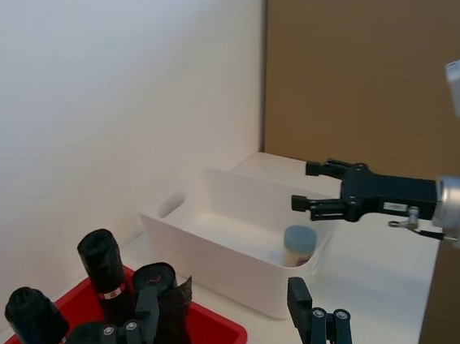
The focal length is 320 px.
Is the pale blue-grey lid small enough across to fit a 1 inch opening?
no
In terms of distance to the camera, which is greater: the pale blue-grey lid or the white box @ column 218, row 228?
white box
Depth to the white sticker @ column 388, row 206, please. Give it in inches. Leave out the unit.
13.8
